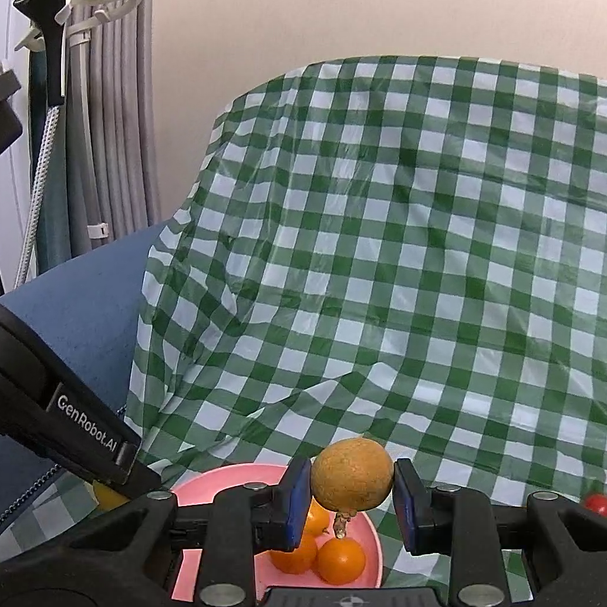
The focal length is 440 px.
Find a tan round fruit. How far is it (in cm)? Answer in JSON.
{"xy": [352, 474], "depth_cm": 13.2}
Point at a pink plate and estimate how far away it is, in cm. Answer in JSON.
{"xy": [199, 489], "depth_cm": 36.9}
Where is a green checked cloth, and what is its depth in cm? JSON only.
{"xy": [525, 277], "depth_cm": 52.5}
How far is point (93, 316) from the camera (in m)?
0.393
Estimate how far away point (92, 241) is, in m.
0.768
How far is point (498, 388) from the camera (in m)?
0.516
